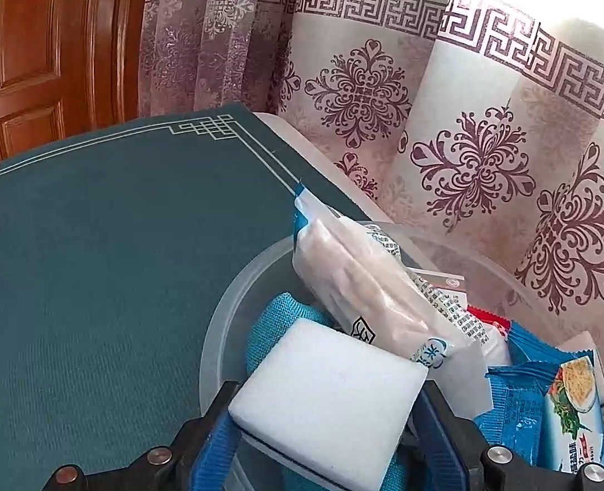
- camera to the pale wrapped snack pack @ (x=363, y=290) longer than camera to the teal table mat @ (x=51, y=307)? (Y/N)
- N
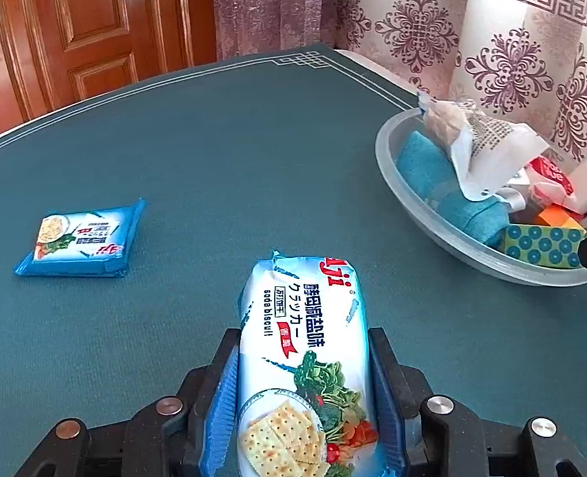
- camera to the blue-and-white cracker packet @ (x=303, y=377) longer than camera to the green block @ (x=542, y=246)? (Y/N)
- N
